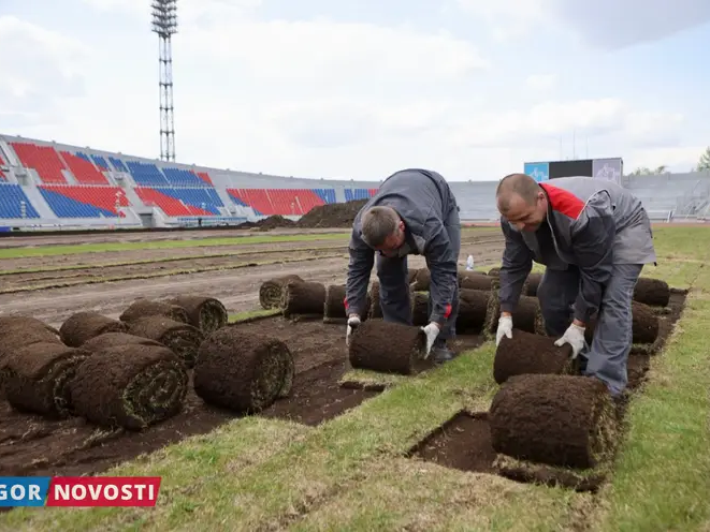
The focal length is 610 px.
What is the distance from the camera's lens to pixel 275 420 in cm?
448

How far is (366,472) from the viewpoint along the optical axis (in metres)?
3.49

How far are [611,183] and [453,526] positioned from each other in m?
3.30

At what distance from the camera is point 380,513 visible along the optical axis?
3.02 metres

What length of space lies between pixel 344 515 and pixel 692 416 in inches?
107

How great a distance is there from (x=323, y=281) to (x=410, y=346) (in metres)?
8.36

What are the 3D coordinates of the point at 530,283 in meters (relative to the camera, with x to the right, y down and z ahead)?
(2.48, 0.25, 8.68)

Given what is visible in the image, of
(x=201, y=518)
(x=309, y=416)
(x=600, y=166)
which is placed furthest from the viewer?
(x=600, y=166)

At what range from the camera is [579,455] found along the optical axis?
138 inches

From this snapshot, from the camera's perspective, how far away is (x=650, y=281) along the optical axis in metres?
8.97

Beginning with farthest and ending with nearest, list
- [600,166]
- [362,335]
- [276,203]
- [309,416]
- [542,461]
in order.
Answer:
[276,203] → [600,166] → [362,335] → [309,416] → [542,461]

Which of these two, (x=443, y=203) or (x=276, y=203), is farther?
(x=276, y=203)

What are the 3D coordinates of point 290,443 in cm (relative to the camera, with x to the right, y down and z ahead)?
(-42, 115, 397)

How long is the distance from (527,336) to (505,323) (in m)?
0.25

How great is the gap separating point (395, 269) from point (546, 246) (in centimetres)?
177

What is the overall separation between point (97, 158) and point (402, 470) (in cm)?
5574

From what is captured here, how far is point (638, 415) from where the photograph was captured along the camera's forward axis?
431cm

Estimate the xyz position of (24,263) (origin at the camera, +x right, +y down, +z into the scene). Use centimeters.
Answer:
(-955, -8, 1783)

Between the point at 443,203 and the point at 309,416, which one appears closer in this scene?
the point at 309,416

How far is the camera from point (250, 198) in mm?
64380

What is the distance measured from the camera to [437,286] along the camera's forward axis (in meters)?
5.79

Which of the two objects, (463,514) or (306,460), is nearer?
(463,514)

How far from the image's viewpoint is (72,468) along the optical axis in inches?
148
